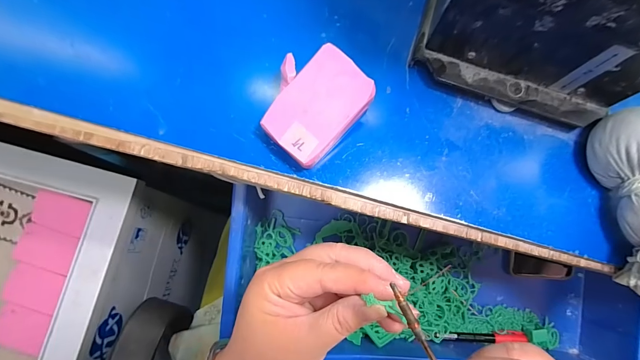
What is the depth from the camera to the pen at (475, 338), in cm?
37.1
